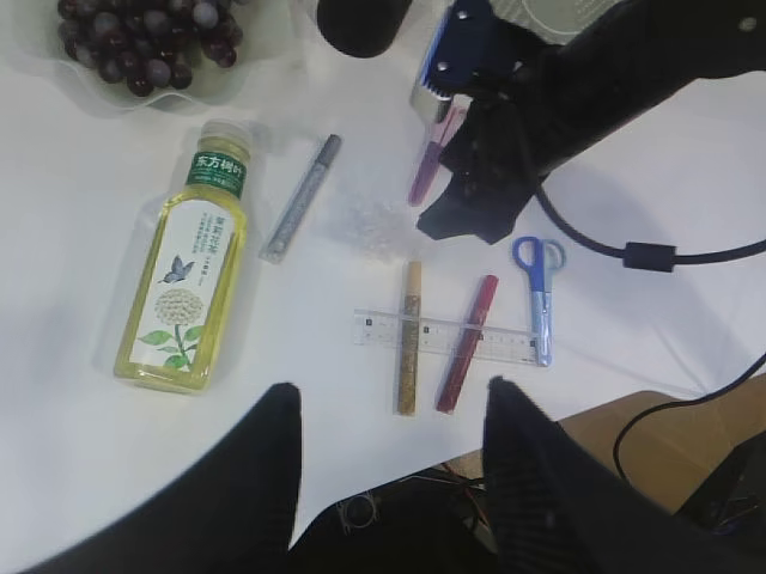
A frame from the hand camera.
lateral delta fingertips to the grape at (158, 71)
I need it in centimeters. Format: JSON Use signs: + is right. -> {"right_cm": -16.9}
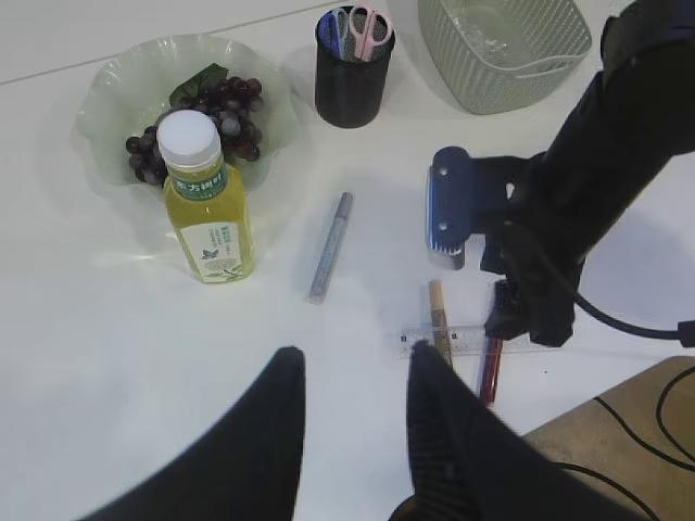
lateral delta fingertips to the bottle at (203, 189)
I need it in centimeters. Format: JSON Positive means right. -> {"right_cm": -11.0}
